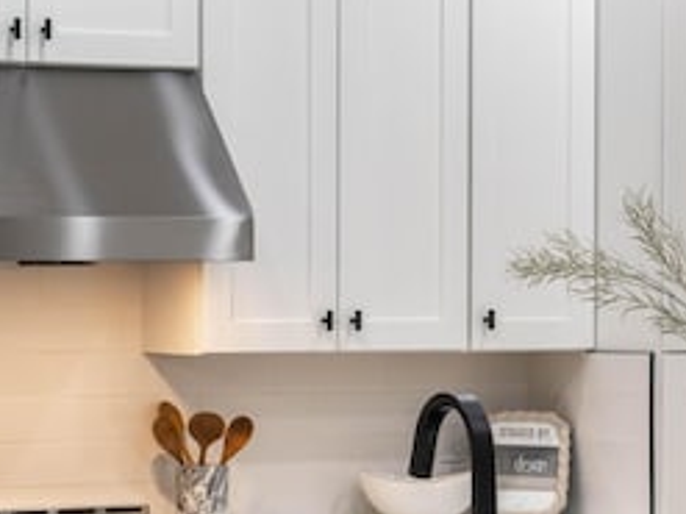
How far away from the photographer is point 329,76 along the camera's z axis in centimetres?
638

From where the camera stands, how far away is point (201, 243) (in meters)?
6.00

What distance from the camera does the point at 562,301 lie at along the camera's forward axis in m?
6.64

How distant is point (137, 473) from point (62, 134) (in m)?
0.97

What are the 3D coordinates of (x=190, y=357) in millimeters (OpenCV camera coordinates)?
(-377, 246, 6571)

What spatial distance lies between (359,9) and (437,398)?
212 centimetres

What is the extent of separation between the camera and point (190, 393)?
662cm

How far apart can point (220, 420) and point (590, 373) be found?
3.11 feet

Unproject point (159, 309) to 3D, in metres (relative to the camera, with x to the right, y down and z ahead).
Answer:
(-0.45, 0.13, 6.48)

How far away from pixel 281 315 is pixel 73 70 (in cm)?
76

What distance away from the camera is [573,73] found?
262 inches

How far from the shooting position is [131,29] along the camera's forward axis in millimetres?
6173

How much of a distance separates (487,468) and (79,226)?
5.70 ft

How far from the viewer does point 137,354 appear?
656 cm

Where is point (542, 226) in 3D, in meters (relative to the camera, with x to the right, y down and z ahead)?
(0.49, -0.08, 6.59)

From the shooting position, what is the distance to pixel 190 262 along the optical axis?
20.2 ft

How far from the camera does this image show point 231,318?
248 inches

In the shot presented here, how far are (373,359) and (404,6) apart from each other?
0.94m
